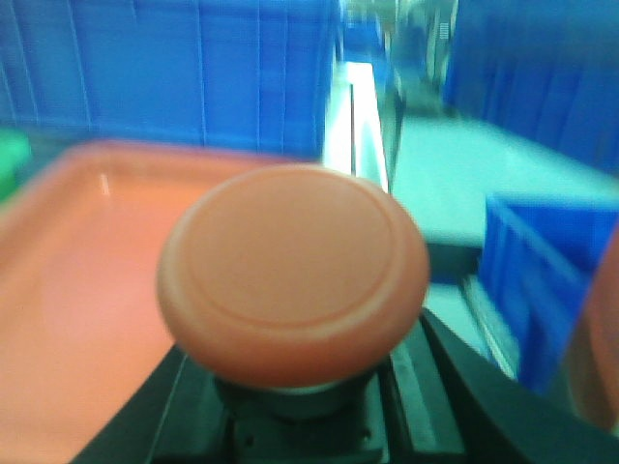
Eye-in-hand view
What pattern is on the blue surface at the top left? Vertical ridges or lines
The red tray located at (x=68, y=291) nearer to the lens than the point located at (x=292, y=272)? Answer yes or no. no
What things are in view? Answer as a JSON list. ["orange rounded object", "orange tray", "blue ridged container", "blue bin", "green object", "dark gripper"]
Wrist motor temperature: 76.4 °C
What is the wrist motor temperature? 76.4 °C
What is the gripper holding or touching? A rounded orange object
